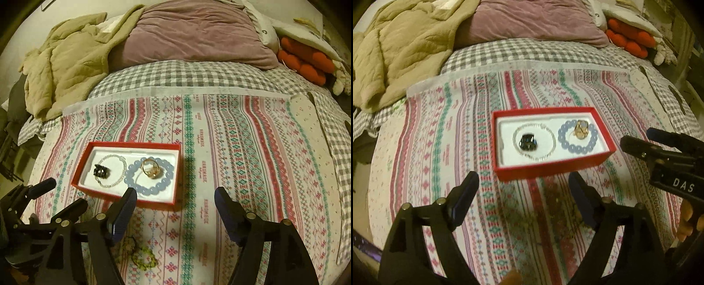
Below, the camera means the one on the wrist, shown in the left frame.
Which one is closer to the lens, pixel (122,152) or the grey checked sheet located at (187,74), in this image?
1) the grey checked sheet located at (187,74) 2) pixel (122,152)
2
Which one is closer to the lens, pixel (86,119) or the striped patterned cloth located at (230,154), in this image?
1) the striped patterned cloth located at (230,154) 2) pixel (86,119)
1
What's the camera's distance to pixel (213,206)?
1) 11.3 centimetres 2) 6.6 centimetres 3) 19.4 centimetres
3
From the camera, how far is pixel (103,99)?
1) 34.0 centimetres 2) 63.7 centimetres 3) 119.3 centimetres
1
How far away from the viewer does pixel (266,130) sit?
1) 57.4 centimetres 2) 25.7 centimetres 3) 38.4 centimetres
2
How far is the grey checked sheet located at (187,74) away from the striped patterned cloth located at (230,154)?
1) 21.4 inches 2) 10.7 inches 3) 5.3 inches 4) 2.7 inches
2
